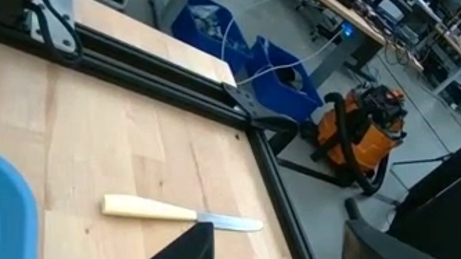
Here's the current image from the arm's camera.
Ignoring sideways offset, the knife at (122, 205) is ahead of the fingertips along the tool axis by 0.285 m.
The left/right gap between the gripper fingers and the knife at (122, 205) measures 0.116 m to the left.
